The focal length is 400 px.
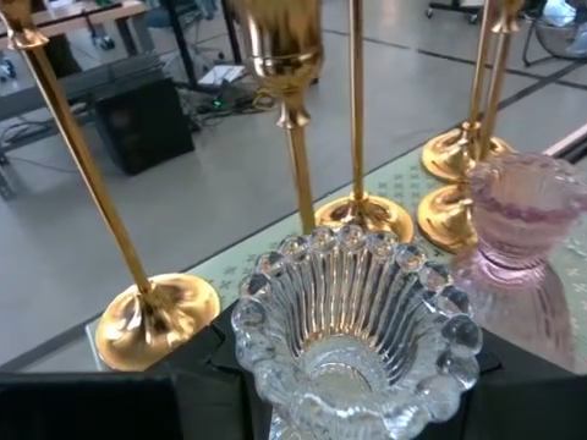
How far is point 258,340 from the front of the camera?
7.0 cm

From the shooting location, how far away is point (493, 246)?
0.15 meters

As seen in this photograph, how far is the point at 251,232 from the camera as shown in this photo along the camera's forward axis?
1.86m

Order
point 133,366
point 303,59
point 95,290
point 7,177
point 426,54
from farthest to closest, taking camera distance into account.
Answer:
point 426,54 > point 7,177 > point 95,290 > point 133,366 > point 303,59

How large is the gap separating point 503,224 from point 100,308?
1748mm

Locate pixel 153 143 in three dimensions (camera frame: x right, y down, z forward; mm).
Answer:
(-845, -461, 2390)

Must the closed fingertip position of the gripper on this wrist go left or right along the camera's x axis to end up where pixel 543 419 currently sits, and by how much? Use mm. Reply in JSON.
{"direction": "right", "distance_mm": 18}

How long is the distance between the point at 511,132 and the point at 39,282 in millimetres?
2551

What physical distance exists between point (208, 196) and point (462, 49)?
8.148 ft

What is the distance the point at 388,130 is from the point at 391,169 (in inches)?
87.57

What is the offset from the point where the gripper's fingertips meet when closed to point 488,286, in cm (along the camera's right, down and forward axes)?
(6.9, 0.7, 5.2)

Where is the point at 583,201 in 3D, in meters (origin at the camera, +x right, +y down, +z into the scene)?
(0.096, -0.006, 0.130)

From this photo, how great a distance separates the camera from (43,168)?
2650 millimetres

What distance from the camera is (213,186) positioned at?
2.21 metres

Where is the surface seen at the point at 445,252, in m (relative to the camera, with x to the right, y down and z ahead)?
(0.091, 0.019, 0.237)

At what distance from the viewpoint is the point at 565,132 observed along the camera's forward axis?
7.046 feet

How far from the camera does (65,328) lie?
1.56 metres

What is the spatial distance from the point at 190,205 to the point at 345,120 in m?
1.16

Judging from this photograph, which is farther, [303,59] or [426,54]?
[426,54]

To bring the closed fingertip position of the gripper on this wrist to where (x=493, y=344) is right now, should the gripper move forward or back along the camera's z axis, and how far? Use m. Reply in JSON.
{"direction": "back", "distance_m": 0.042}

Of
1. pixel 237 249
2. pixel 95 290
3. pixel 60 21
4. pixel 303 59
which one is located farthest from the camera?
pixel 60 21

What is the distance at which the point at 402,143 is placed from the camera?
2.28 m

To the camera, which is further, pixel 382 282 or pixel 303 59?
pixel 303 59

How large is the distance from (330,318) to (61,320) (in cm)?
181.7

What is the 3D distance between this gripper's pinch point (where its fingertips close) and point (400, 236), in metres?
0.14

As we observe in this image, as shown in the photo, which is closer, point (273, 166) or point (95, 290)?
point (95, 290)

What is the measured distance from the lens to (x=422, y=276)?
0.08 meters
